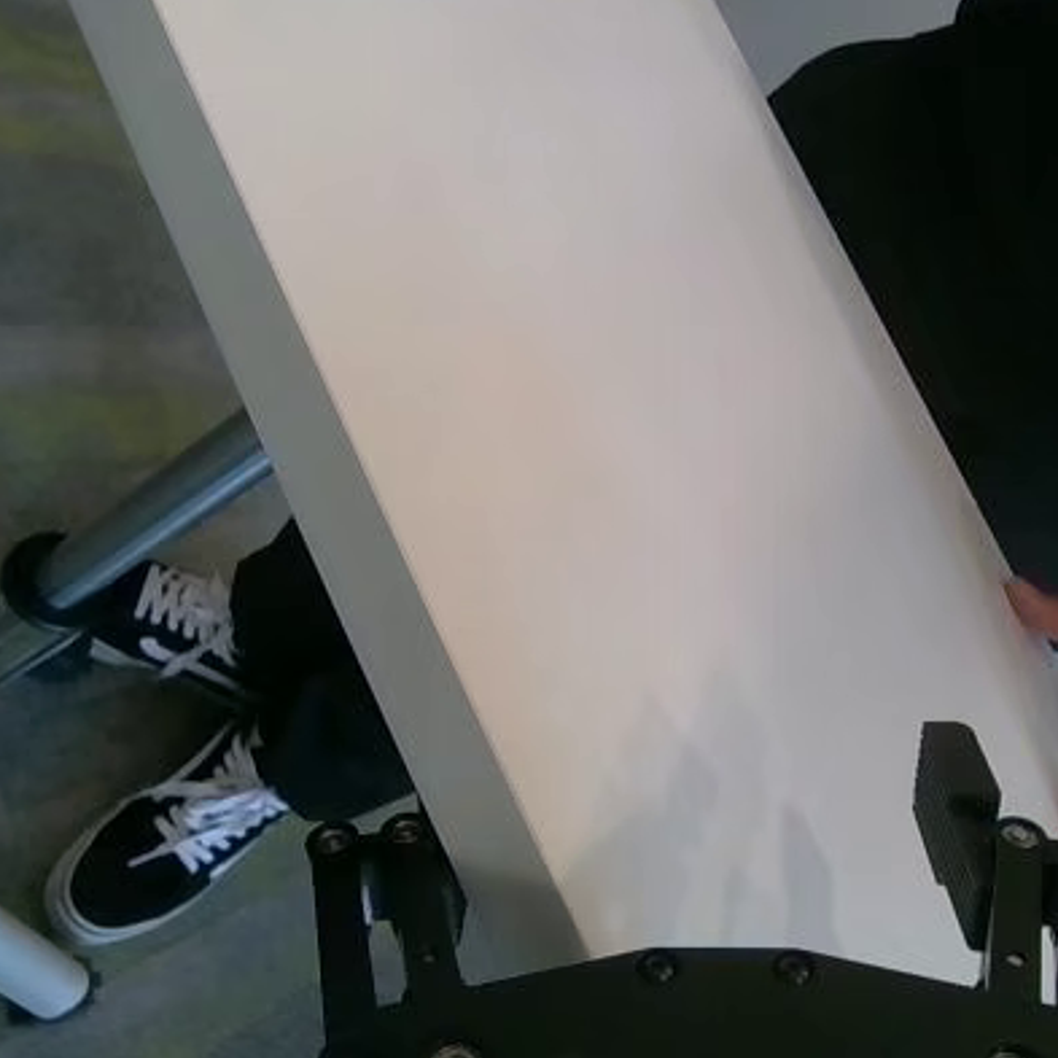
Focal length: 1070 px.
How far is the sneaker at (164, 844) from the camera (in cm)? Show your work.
Physical span ≈ 10.1 cm
Edges: (131, 798), (200, 894)
Span in the image = √((200 − 131)² + (894 − 798)²) = 118 px
Depth = focal length × physical span / span in the image = 1070 × 10.1 / 118 = 91.6 cm
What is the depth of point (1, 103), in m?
1.13
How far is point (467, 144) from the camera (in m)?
0.22
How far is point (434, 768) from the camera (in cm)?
14.8
